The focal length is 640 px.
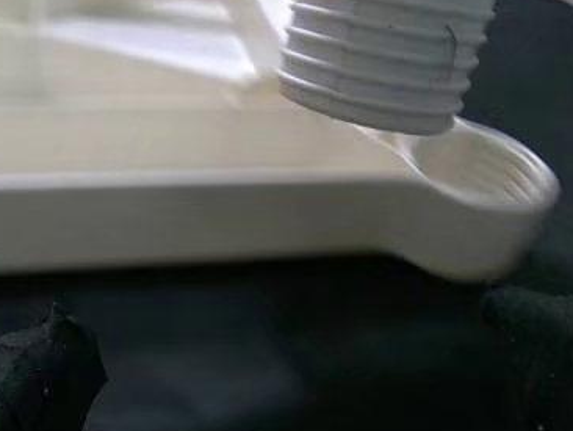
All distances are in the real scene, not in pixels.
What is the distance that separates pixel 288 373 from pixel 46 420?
0.100 m

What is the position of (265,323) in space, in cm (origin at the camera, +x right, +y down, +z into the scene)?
(-0.7, 3.2, 18.3)

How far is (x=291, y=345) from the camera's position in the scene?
0.178 metres

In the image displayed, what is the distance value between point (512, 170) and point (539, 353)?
5.70 inches

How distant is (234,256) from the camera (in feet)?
0.631

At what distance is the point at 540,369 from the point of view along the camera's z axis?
0.088m

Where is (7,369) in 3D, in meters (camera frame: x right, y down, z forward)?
(-0.034, 0.019, 0.074)

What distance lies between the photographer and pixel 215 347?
0.173 meters

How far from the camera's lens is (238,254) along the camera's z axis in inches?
7.56

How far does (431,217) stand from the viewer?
0.195 meters

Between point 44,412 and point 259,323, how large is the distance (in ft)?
0.358

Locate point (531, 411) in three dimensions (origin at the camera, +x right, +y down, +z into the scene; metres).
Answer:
(0.034, 0.028, 0.089)

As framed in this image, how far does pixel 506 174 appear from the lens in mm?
223

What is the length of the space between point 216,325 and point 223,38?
0.534 feet

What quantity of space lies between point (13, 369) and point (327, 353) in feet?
0.376

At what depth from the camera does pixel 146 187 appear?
0.169 metres

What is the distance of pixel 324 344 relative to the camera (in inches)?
7.10
